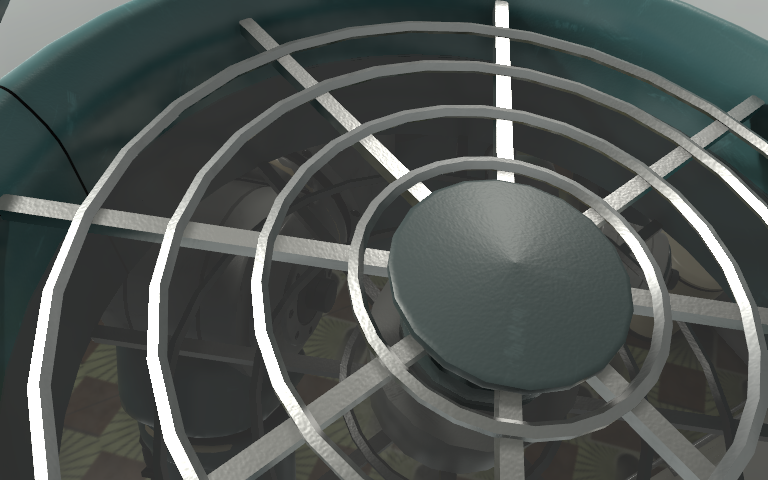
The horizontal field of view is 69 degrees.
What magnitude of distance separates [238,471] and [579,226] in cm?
8.1

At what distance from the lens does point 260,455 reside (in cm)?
8.7

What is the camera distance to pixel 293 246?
111 millimetres

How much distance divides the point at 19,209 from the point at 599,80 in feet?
0.551

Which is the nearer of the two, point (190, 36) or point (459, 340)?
point (459, 340)

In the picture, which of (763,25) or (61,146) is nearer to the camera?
(61,146)

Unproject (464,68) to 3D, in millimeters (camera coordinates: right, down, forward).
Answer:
(22, -46, 149)

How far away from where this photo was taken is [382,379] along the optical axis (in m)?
0.096

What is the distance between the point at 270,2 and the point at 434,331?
0.361 ft

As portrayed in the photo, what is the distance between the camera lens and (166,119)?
12.6 centimetres

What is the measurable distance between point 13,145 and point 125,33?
0.129 feet

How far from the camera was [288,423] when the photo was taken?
0.296ft

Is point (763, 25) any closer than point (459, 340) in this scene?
No

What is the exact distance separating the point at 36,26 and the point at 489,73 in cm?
188.5

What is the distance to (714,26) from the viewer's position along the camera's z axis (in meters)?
0.160

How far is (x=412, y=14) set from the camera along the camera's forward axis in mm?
176

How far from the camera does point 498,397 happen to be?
97mm

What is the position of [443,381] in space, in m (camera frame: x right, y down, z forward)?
(0.012, 0.029, 0.114)

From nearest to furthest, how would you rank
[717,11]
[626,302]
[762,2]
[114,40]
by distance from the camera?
[626,302], [114,40], [762,2], [717,11]

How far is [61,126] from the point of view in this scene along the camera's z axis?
125mm

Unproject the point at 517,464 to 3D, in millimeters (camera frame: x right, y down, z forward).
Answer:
(22, 36, 90)

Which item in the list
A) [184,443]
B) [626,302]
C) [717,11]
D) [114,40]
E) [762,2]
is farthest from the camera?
[717,11]

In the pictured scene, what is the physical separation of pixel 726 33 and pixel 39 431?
190mm
